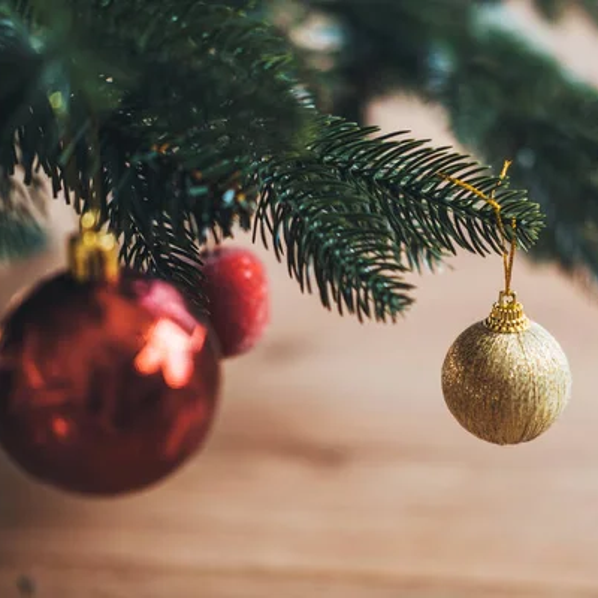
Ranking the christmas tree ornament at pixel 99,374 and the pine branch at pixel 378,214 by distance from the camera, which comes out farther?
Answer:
pine branch
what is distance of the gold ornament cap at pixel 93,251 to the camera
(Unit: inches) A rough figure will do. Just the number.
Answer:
14
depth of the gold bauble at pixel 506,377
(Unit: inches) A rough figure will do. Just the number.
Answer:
16
